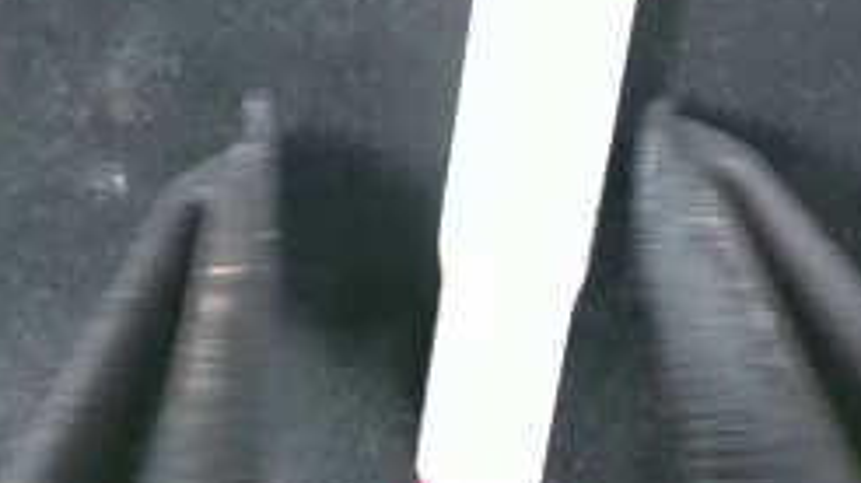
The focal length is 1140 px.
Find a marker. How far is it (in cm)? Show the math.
Pixel: (540, 40)
Opposite edges: (468, 40), (624, 65)
Apparent span = √((624 - 468)² + (65 - 40)²) = 158 px
Actual span ≈ 1.7 cm
Distance from the camera = focal length · actual span / apparent span = 1140 · 1.7 / 158 = 12.3 cm
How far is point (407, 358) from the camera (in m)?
0.131
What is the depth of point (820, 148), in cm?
12.3
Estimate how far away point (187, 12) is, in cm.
12.6
